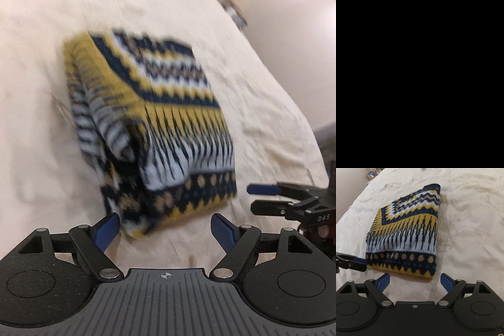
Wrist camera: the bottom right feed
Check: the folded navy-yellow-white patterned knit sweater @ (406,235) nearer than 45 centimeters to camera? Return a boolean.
True

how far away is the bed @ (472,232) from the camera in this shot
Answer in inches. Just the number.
7.0

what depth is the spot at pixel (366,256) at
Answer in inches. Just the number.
9.5

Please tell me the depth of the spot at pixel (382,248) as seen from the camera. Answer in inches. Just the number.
8.5

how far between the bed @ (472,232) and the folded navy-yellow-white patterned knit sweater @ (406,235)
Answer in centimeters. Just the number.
13.7

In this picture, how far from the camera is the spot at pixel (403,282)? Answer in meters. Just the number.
0.184

